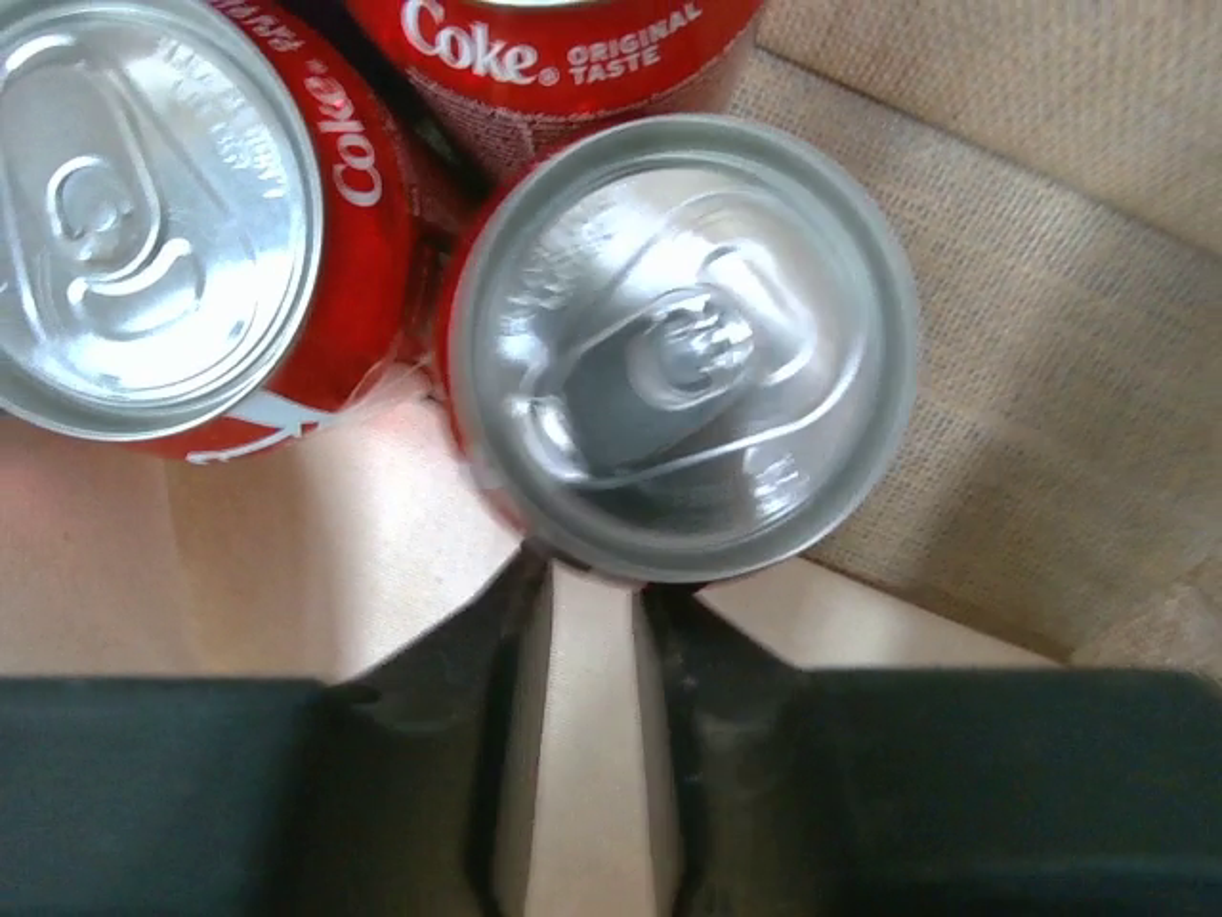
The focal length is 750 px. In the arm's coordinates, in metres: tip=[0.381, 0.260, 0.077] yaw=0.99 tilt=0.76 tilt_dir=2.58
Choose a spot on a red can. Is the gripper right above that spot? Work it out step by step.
Red can: at (520, 77)
Spot straight below the gripper: (598, 508)
Gap right in the image: about -0.004 m
Gap up in the image: about 0.069 m
Image right, in the arm's axes = (cos(yaw), sin(yaw)) = (cos(0.99), sin(0.99)) = (0.549, 0.836)
Image up, in the arm's axes = (-sin(yaw), cos(yaw)) = (-0.836, 0.549)
Move = gap right * image right + gap up * image up = -0.004 * (0.549, 0.836) + 0.069 * (-0.836, 0.549) = (-0.060, 0.035) m
New position = tip + move = (0.381, 0.260) + (-0.060, 0.035) = (0.321, 0.295) m
Length of the move = sqrt((-0.060)^2 + 0.035^2) = 0.069 m
Lined up (within 0.02 m)? 0.069 >= 0.02, so no
